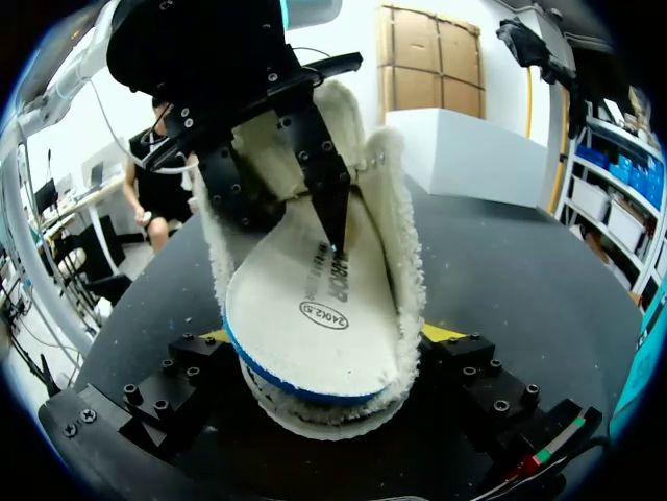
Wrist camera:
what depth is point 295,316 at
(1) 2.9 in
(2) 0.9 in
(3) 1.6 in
1
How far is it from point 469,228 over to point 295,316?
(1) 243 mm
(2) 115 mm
1
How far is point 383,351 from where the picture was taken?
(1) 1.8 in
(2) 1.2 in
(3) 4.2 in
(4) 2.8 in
4
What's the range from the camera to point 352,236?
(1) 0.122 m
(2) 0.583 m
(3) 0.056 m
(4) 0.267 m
1
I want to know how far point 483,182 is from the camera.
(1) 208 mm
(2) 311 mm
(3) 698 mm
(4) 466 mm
2
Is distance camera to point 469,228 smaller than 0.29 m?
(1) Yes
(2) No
1
